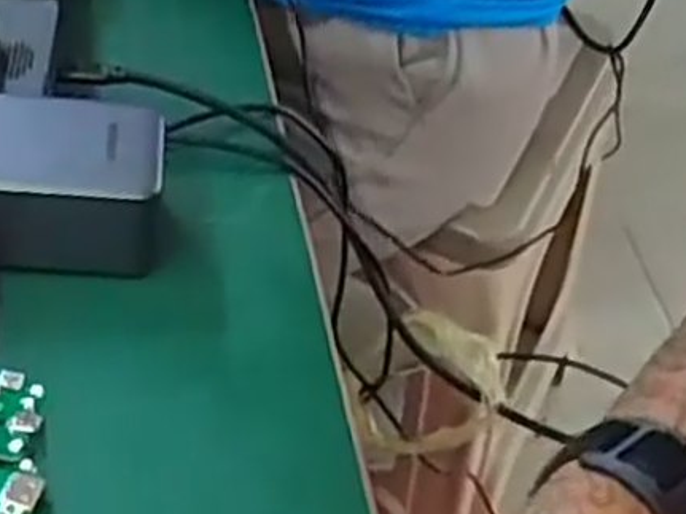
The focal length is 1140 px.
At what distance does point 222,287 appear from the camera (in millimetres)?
468

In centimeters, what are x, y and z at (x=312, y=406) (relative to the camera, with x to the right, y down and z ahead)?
(-1.1, 5.6, 42.9)

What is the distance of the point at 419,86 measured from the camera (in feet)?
2.389

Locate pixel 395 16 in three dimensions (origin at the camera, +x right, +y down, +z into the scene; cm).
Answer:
(3.3, -15.2, 72.5)

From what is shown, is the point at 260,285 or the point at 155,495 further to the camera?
the point at 260,285

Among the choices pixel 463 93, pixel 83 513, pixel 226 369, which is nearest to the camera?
pixel 83 513

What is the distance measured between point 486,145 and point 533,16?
0.094 m

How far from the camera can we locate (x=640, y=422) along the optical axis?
379mm

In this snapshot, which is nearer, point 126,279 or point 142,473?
point 142,473

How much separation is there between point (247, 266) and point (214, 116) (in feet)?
0.281

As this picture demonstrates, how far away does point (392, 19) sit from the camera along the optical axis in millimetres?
726

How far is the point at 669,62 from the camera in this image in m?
1.821

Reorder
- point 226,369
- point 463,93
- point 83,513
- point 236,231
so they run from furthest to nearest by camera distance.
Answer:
point 463,93, point 236,231, point 226,369, point 83,513

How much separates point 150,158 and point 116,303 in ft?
0.202

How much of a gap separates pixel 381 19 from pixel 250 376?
13.92 inches

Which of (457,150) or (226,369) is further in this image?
(457,150)

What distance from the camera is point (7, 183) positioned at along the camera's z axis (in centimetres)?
42.1

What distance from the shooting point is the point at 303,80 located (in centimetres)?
73.4

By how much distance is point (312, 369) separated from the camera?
0.443 metres

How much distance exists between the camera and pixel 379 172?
0.764 meters

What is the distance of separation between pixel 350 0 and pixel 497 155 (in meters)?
0.170

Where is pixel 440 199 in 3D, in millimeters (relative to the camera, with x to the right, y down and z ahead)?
(68, -41, 816)

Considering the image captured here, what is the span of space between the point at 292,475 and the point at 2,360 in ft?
0.387
